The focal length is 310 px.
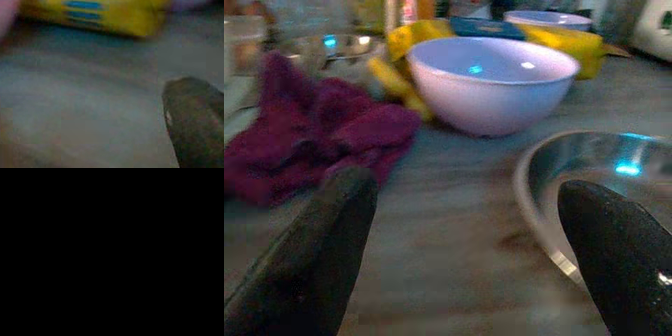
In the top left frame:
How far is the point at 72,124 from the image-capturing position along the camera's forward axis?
18.7 cm

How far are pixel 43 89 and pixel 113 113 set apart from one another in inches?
2.10

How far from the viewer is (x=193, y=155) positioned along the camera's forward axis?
0.270 feet

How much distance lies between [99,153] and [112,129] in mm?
22

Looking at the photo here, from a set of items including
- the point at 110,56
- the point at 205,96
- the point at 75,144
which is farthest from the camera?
the point at 110,56

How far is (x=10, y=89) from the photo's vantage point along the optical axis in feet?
0.69

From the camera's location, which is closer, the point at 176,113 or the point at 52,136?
the point at 176,113

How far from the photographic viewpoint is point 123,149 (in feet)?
0.57

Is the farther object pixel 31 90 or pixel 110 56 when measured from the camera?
pixel 110 56

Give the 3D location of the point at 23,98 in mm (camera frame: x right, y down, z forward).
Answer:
(-61, 10, 204)

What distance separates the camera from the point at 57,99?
208 mm

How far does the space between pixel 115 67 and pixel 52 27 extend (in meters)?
0.10

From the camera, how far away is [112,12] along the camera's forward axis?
27.1 cm

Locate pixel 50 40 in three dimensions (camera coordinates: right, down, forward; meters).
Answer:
(-0.059, -0.043, 0.289)

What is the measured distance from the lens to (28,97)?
205mm

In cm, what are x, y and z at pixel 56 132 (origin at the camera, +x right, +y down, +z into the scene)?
(-3.3, 2.8, 18.0)

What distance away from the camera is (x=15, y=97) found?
203mm

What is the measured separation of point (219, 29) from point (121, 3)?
142 mm

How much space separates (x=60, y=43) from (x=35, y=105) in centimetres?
10.2

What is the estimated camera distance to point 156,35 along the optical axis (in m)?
0.33

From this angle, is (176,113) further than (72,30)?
No

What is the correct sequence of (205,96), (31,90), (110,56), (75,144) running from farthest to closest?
(110,56), (31,90), (75,144), (205,96)

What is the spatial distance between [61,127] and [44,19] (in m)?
0.15
